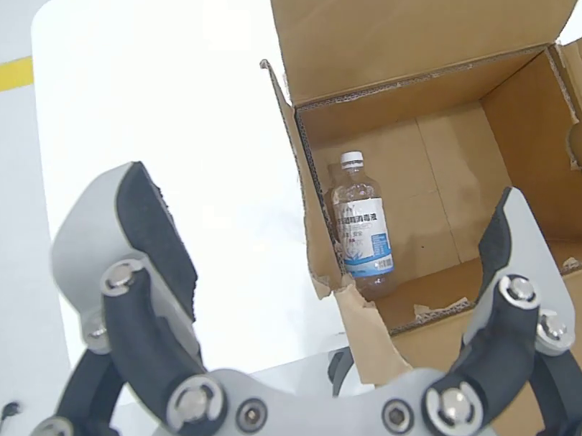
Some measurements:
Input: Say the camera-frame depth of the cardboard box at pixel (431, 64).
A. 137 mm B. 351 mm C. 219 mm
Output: B
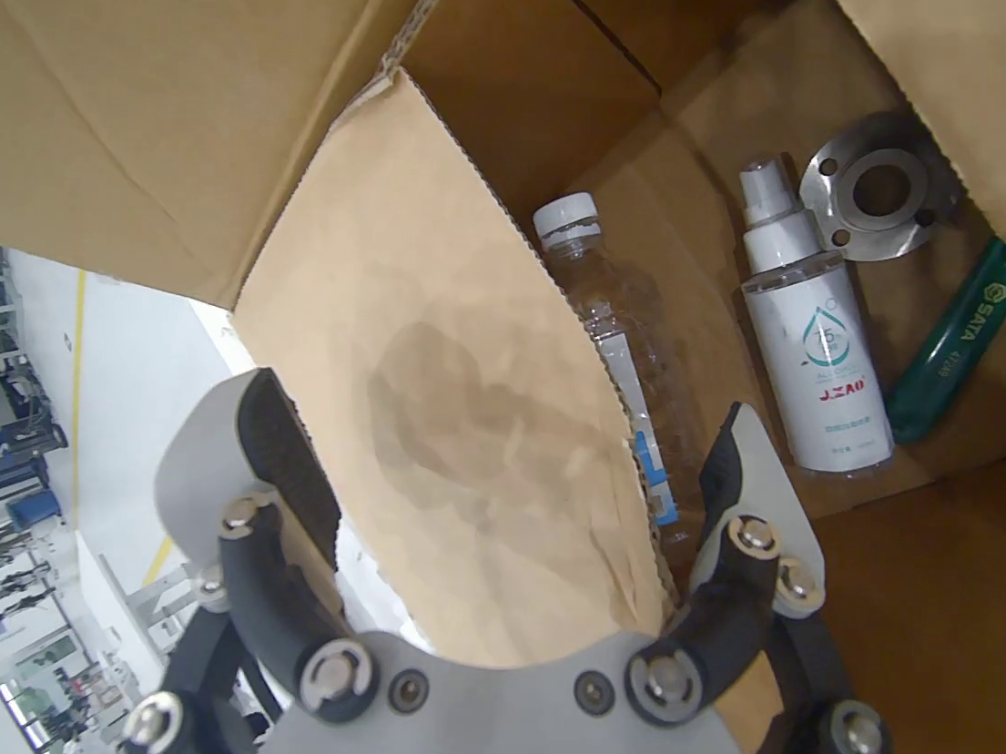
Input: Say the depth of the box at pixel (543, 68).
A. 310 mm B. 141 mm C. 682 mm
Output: B
